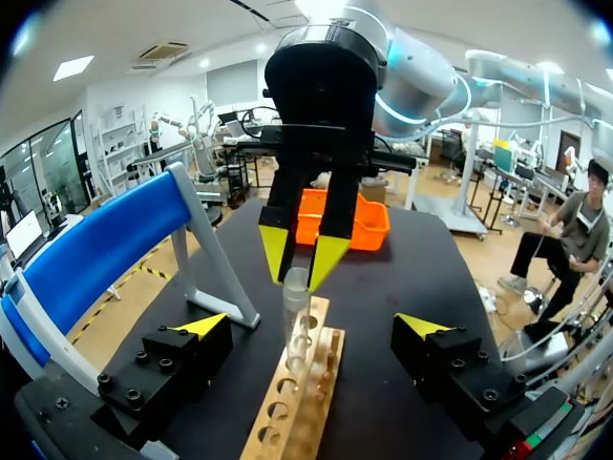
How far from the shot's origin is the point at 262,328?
34.7cm

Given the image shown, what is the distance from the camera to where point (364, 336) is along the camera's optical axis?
0.325 metres

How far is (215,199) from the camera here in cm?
251.5

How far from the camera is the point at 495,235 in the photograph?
1882 millimetres

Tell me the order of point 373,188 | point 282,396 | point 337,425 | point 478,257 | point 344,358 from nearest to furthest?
1. point 282,396
2. point 337,425
3. point 344,358
4. point 478,257
5. point 373,188

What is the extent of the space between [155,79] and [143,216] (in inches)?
222.46

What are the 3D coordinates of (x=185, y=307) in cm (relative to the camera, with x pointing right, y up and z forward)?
(-24.2, -15.2, 37.8)

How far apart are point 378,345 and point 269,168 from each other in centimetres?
389.7

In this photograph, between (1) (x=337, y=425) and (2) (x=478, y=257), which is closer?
(1) (x=337, y=425)

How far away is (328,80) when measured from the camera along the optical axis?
0.339ft

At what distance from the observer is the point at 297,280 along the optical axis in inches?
5.73

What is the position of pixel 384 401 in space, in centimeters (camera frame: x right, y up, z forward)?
(10.6, -23.5, 22.4)

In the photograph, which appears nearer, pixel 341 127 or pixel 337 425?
pixel 341 127

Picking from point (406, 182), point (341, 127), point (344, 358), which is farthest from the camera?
point (406, 182)

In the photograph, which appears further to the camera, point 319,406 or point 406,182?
point 406,182

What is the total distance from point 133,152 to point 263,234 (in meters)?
5.087

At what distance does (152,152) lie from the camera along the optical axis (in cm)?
376.7

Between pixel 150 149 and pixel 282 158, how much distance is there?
501.3cm

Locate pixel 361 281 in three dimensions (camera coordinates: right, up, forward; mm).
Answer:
(112, -106, 436)

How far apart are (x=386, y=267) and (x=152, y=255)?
2121mm

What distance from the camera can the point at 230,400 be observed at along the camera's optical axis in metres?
0.231

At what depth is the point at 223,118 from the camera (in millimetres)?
4979

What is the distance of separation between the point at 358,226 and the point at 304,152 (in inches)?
13.81
